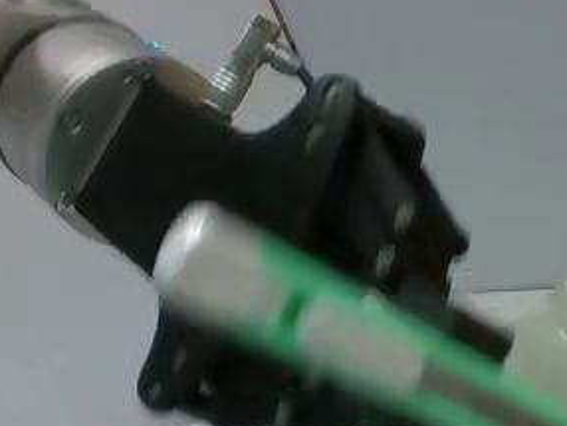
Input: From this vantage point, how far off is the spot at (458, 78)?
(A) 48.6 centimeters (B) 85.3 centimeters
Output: (B) 85.3 centimeters
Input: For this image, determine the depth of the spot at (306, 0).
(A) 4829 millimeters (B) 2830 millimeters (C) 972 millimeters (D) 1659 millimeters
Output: (C) 972 millimeters
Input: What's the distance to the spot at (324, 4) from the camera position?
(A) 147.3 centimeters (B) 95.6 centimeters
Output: (B) 95.6 centimeters
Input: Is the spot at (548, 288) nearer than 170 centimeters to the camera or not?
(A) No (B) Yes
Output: (B) Yes
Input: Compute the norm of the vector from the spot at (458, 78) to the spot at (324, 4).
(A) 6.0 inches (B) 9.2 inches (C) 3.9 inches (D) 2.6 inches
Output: (A) 6.0 inches
